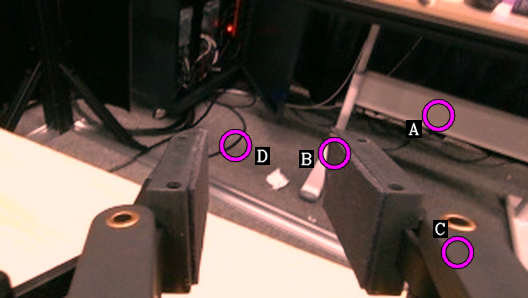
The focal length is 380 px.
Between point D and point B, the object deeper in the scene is point D.
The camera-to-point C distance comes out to 0.06 m.
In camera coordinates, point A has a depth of 1.48 m.
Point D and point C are 1.54 m apart.
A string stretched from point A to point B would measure 1.53 m.
